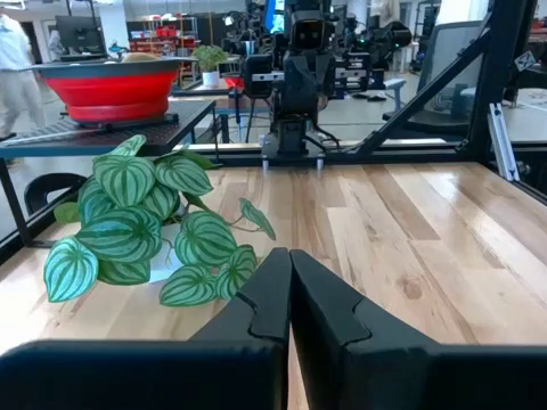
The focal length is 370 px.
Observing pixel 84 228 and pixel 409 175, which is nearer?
pixel 84 228

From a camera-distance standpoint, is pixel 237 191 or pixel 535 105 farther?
pixel 535 105

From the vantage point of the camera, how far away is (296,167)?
0.737m

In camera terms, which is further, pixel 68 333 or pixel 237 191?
pixel 237 191

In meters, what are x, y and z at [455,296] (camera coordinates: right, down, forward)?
(0.176, 0.089, 0.364)

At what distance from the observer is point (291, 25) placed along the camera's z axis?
58.4 centimetres

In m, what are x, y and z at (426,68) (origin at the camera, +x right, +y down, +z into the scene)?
(1.072, -0.955, 2.633)

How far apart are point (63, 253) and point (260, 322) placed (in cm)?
31.0

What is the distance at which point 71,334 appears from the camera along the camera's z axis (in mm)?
324

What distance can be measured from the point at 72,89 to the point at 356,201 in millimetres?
425

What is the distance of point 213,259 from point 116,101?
0.897ft

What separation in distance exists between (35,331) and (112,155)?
6.98 inches

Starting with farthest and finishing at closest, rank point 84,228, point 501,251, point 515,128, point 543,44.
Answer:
point 515,128, point 543,44, point 501,251, point 84,228

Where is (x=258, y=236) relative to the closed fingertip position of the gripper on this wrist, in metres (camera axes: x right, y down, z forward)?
(-0.026, 0.021, 0.377)

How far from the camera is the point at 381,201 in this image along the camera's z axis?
0.579 m

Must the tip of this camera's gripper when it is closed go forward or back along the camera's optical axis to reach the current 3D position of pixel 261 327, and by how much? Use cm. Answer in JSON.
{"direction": "back", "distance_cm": 4.7}

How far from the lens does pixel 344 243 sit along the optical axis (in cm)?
46.3

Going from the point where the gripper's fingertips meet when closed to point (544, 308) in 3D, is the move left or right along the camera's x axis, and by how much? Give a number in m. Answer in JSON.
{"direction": "right", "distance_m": 0.243}

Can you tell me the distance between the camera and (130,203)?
0.326 metres

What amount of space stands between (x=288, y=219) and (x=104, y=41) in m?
4.534

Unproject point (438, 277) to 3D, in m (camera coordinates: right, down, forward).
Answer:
(0.173, 0.076, 0.394)

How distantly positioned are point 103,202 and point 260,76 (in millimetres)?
319

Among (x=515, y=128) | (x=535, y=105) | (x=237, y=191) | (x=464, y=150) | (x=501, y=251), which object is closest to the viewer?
(x=501, y=251)

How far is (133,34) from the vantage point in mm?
4189

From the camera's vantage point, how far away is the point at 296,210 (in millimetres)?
556

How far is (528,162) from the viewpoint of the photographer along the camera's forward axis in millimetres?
735

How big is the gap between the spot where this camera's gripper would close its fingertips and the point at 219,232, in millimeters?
241
